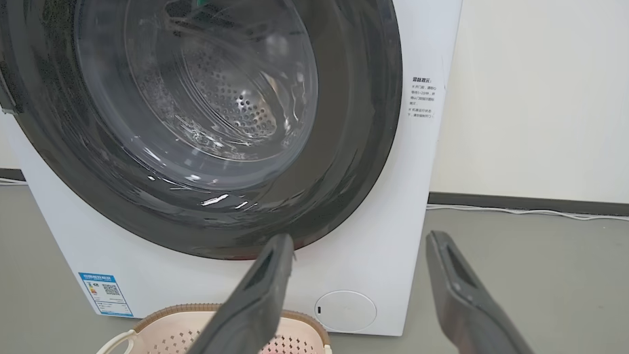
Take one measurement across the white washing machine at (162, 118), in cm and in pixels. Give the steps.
Real size ≈ 56.3 cm
Endpoints: (1, 107), (437, 138)
Size in pixels = sqrt((437 - 1)^2 + (138 - 107)^2) = 437 px
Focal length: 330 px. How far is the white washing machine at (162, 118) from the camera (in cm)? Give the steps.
Depth = focal length * real size / size in pixels = 330 * 56.3 / 437 = 42.5 cm
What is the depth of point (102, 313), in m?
0.670
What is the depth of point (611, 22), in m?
0.797
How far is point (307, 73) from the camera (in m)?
0.401
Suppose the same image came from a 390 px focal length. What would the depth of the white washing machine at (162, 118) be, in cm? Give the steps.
Depth = focal length * real size / size in pixels = 390 * 56.3 / 437 = 50.2 cm
